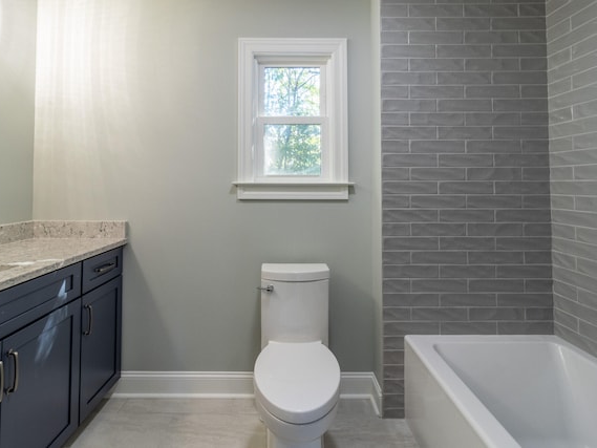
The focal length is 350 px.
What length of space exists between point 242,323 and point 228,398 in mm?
433

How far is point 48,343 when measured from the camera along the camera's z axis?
133 centimetres

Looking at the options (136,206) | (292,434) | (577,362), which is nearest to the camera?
(292,434)

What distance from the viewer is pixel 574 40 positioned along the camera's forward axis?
170 centimetres

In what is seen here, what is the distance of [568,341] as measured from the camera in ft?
5.80

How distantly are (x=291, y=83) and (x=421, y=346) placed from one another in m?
1.65

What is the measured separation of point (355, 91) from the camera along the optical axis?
2.06 m

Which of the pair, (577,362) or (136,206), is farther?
(136,206)

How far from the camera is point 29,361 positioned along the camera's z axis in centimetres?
122

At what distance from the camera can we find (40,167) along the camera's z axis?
1.99 metres

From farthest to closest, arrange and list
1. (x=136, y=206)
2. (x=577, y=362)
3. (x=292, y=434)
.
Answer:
(x=136, y=206) > (x=577, y=362) > (x=292, y=434)

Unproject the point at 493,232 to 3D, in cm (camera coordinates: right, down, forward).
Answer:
(103, 4, 187)

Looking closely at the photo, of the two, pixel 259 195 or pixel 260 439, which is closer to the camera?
pixel 260 439

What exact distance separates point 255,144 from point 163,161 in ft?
1.82

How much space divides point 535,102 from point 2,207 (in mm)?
2880

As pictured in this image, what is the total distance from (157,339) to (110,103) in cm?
143

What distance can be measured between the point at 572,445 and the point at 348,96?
1.99 m

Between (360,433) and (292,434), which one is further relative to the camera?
(360,433)

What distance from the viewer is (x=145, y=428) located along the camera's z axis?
1.71m

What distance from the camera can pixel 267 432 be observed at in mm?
1589

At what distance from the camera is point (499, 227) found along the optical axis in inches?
73.5

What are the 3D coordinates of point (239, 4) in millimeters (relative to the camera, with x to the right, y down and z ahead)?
(-350, -1298, 2032)

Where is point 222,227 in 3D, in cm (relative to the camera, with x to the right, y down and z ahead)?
(-45, 2, 204)
